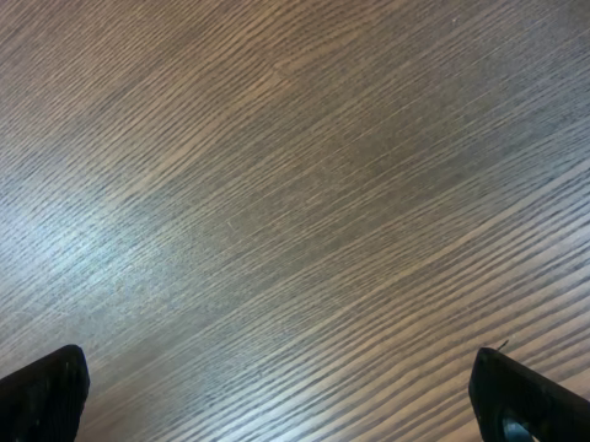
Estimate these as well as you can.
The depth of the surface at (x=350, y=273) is 22.8 cm.
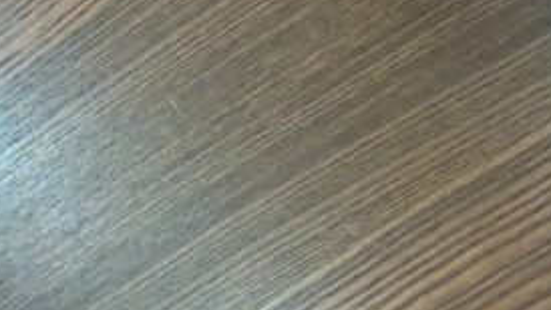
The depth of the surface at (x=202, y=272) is 24.2 cm.
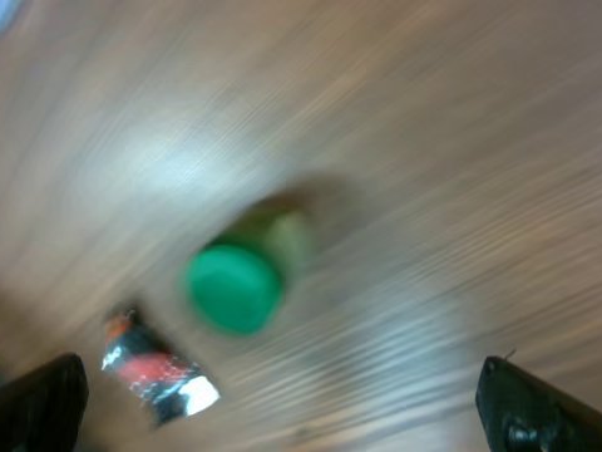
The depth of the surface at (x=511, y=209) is 27.3 cm.
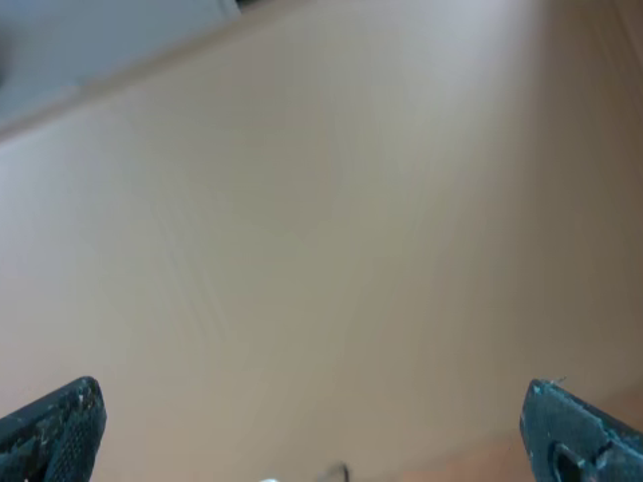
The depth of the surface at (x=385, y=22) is 66.5 cm.
